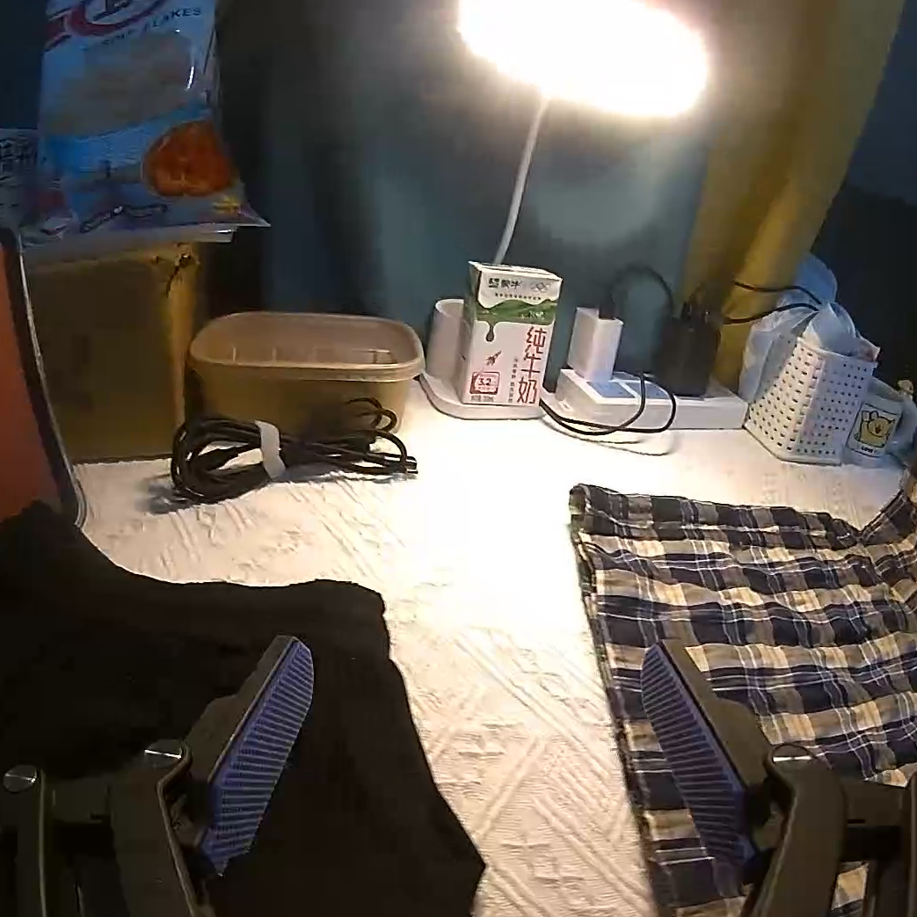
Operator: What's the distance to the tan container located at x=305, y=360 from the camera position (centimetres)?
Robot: That's 33.0 cm.
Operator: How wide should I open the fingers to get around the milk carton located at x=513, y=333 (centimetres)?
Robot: 6.8 cm or so.
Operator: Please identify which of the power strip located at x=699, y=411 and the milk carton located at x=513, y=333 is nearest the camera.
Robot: It's the milk carton.
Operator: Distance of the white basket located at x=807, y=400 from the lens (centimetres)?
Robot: I'd estimate 41.4 cm.
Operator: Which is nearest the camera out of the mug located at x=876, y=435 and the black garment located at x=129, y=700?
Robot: The black garment is nearer the lens.
